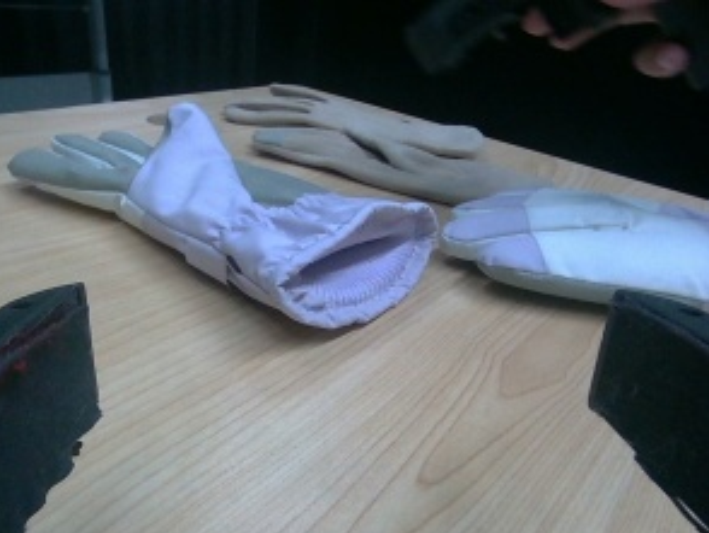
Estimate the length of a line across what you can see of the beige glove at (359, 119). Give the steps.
Real size ≈ 23.2 cm
Opposite edges: (248, 101), (484, 139)
Size in pixels = √((484 − 248)² + (139 − 101)²) = 239 px
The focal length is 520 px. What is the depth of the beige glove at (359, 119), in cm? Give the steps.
Depth = focal length × real size / size in pixels = 520 × 23.2 / 239 = 50.5 cm
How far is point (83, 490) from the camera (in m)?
0.146
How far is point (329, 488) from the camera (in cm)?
15.5
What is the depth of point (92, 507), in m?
0.142
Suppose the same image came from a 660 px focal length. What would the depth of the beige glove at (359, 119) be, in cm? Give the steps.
Depth = focal length × real size / size in pixels = 660 × 23.2 / 239 = 64.1 cm
